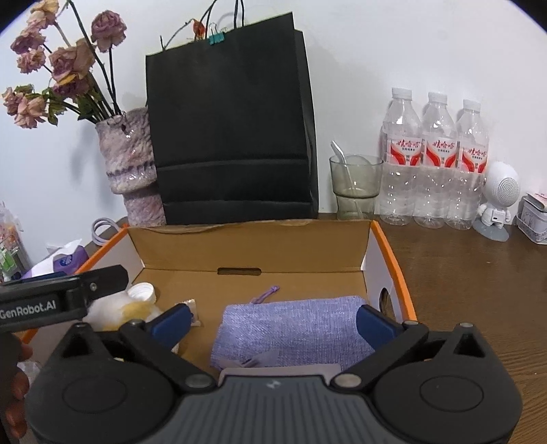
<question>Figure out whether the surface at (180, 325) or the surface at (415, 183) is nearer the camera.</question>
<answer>the surface at (180, 325)</answer>
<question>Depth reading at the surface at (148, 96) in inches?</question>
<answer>12.4 inches</answer>
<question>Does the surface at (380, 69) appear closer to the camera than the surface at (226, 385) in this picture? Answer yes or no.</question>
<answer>no</answer>
